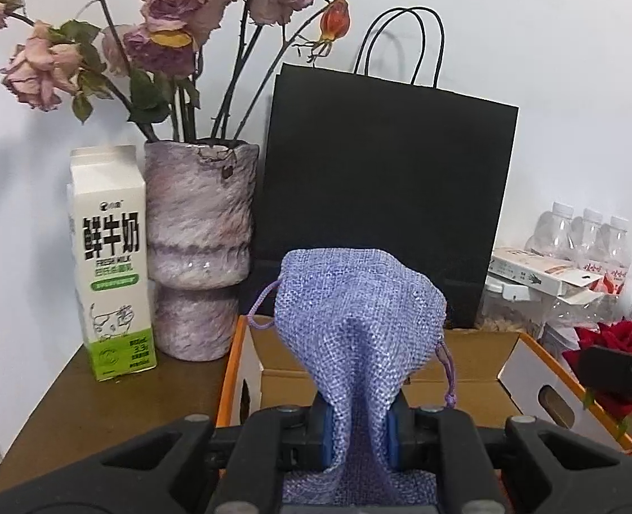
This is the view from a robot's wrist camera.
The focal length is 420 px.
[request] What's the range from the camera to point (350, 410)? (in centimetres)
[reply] Approx. 11.6 cm
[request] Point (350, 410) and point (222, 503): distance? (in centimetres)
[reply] Approx. 6.2 cm
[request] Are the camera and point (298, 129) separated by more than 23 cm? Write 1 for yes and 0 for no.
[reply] 1
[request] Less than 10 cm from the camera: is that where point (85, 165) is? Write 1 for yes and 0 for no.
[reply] 0
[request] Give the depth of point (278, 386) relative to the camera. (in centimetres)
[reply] Approx. 42.6 cm
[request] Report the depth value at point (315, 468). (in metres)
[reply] Approx. 0.093 m
